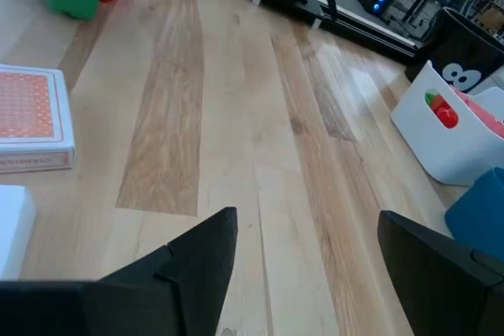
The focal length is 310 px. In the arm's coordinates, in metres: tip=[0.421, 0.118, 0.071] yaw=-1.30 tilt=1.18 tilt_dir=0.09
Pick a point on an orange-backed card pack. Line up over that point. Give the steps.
Orange-backed card pack: at (28, 139)
Going straight down, the gripper lands at: (235, 306)
Gap right in the image: about -0.126 m
Gap up in the image: about 0.056 m
Image right, in the arm's axes = (cos(yaw), sin(yaw)) = (cos(-1.30), sin(-1.30)) = (0.267, -0.964)
Image up, in the arm's axes = (-sin(yaw), cos(yaw)) = (0.964, 0.267)
Move = gap right * image right + gap up * image up = -0.126 * (0.267, -0.964) + 0.056 * (0.964, 0.267) = (0.020, 0.136) m
Target = tip + move = (0.421, 0.118) + (0.020, 0.136) = (0.441, 0.254) m
Length of the move = sqrt(0.020^2 + 0.136^2) = 0.137 m
Lined up to begin with (within 0.02 m)? 0.137 >= 0.02, so no
